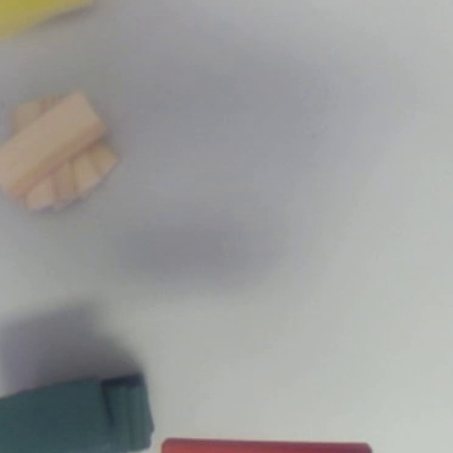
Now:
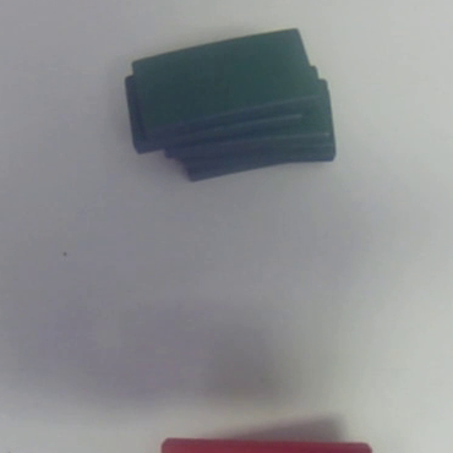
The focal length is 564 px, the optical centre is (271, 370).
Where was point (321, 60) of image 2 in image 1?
[150, 333]
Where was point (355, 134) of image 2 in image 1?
[176, 408]
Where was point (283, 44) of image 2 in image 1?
[82, 393]
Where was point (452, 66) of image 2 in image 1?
[277, 328]
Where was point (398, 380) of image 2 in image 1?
out of view
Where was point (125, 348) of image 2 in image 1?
out of view
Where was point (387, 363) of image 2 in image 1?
out of view
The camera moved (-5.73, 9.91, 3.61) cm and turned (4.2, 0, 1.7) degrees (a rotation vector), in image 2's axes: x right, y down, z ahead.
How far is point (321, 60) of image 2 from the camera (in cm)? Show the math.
Match in image 1: (150, 333)
Lens distortion: too large to triangulate
Estimated depth ≈ 15.5 cm
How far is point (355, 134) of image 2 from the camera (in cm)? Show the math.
Match in image 1: (176, 408)
Lens distortion: too large to triangulate
Estimated depth ≈ 15.6 cm
